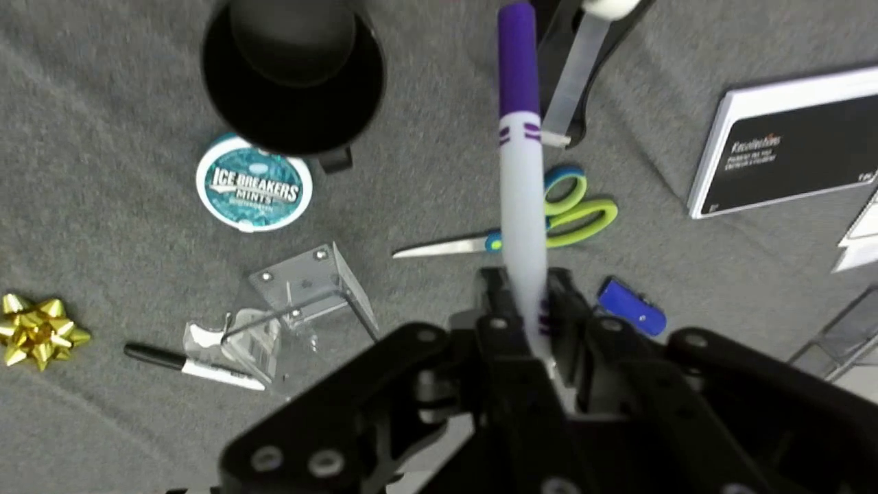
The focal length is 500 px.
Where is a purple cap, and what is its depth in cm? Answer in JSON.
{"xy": [513, 100], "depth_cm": 17.8}
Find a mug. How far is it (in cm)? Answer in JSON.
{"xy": [291, 50], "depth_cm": 30.6}
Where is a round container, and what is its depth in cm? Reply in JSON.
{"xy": [254, 186], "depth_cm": 35.8}
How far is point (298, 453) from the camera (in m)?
0.083
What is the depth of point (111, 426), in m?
0.523
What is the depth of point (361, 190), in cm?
39.9
